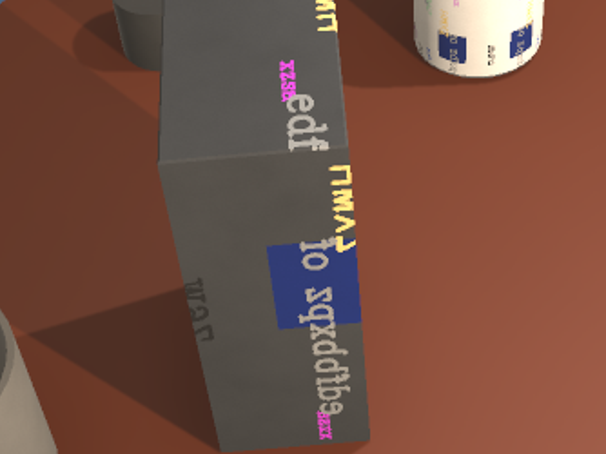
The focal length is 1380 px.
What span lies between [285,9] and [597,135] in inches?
9.54

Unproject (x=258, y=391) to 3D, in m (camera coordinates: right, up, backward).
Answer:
(-0.017, -0.064, -0.541)

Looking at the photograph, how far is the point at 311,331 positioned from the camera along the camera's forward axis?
514mm

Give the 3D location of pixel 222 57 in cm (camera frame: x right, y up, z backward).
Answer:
(-2.8, 5.9, -47.7)

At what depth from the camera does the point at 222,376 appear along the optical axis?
1.747 feet

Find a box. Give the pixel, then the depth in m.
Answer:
(263, 204), 0.462 m

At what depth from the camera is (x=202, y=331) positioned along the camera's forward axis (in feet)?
1.676

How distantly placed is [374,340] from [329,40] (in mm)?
172

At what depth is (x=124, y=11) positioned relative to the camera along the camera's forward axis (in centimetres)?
71.2

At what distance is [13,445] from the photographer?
1.713 ft

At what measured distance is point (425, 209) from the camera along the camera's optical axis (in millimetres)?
654

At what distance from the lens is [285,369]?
1.742ft

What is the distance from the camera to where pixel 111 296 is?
633 millimetres
